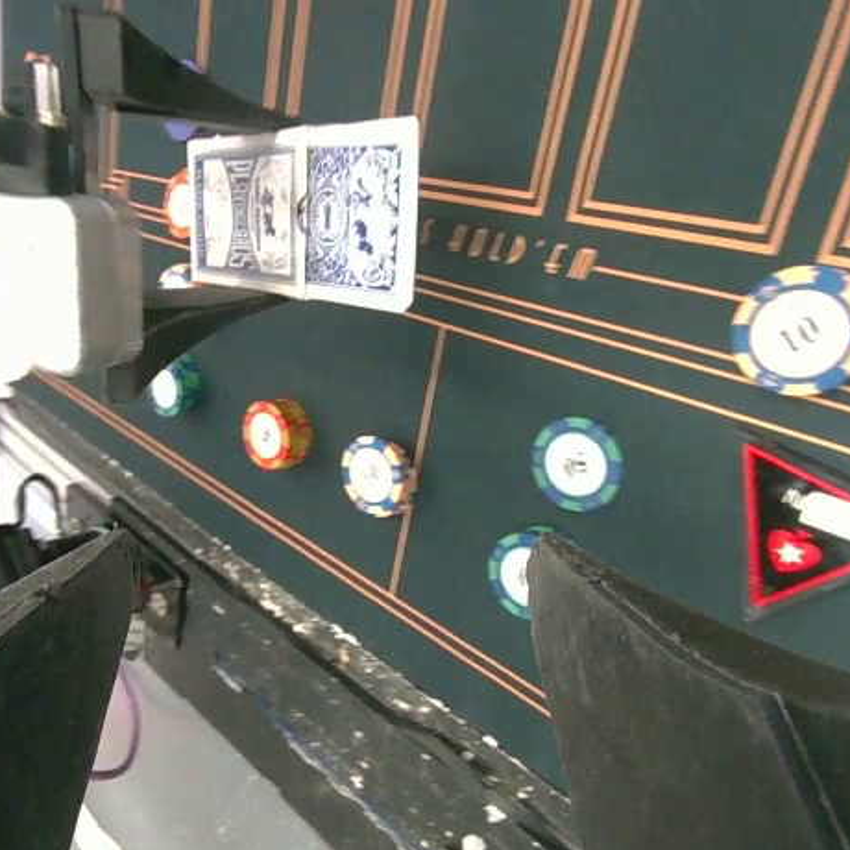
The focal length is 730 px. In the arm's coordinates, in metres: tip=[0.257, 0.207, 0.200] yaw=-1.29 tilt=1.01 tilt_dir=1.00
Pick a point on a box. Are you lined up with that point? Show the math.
Box: pixel (303, 213)
Going straight down, the gripper lands at: (682, 447)
Error right in the image ≈ -0.120 m
Error up in the image ≈ 0.089 m
Image right, in the arm's axes = (cos(yaw), sin(yaw)) = (cos(-1.29), sin(-1.29)) = (0.277, -0.961)
Image up, in the arm's axes = (-sin(yaw), cos(yaw)) = (0.961, 0.277)
Move = error right * image right + error up * image up = -0.120 * (0.277, -0.961) + 0.089 * (0.961, 0.277) = (0.052, 0.140) m
Target = tip + move = (0.257, 0.207) + (0.052, 0.140) = (0.309, 0.347) m
Distance to move = sqrt(0.052^2 + 0.140^2) = 0.149 m
Lined up (within 0.02 m)? 0.149 >= 0.02, so no
